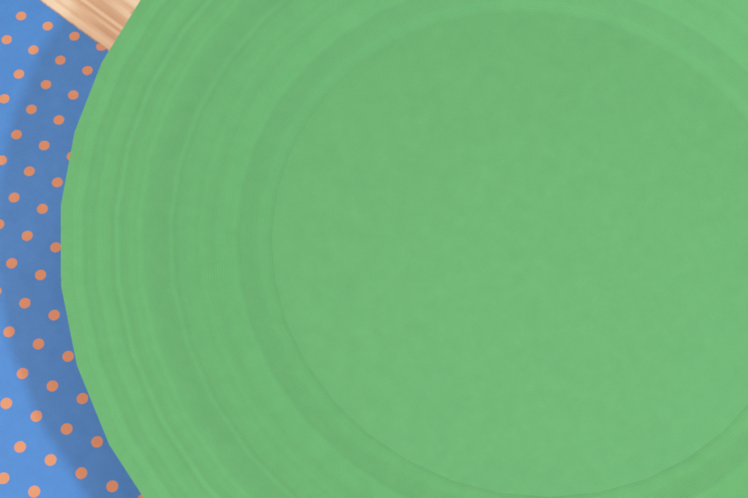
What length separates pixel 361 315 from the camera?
318 millimetres

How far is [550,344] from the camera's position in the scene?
0.316 meters

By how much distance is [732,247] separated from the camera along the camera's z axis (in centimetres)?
32.6

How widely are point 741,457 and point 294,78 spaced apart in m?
0.149

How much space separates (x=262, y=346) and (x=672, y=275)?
4.13 inches

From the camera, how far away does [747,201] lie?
1.087 feet

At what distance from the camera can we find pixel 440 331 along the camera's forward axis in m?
0.316

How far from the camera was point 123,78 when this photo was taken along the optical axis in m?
0.322

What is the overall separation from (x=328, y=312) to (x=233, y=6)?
86 millimetres

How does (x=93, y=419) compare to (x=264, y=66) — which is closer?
(x=93, y=419)

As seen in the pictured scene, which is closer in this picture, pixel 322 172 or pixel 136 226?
pixel 136 226

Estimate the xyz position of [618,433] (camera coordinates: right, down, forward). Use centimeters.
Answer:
(5.9, 4.5, 30.7)

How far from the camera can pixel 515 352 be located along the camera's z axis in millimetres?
315

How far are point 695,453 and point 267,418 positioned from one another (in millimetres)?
103

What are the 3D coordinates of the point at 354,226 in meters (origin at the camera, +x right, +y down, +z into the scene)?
(-0.005, -0.006, 0.327)

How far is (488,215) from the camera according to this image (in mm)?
329

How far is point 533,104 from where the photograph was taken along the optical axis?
1.119 ft

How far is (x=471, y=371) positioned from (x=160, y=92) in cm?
10.6

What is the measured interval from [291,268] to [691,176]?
0.108m

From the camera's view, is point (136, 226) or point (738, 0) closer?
point (136, 226)

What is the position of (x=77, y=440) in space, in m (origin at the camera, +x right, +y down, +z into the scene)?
(-0.072, 0.047, 0.310)
